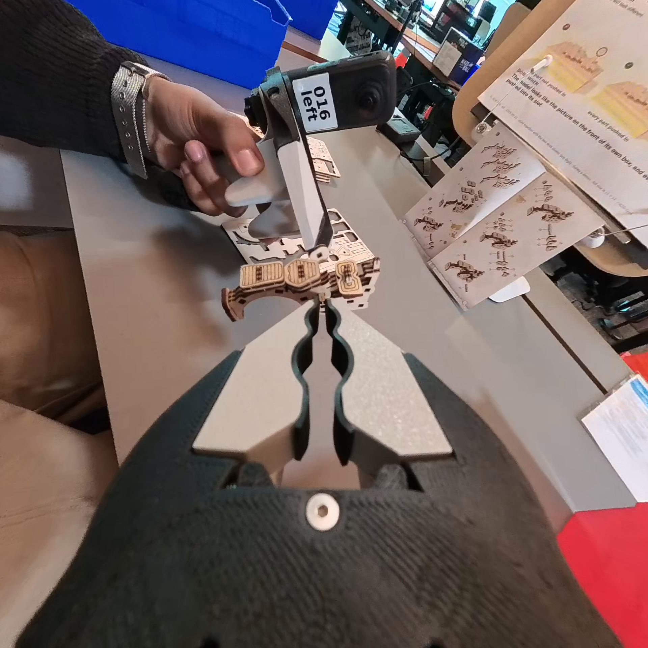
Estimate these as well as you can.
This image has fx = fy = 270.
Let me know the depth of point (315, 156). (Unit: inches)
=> approximately 16.0 in
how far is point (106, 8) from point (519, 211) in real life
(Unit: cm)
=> approximately 55.8 cm
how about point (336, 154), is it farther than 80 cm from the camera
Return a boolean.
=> false
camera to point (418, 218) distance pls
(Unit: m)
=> approximately 0.416 m
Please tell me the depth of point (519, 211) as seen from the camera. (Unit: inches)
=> approximately 13.2 in
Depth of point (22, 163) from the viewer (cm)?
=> approximately 62.5 cm
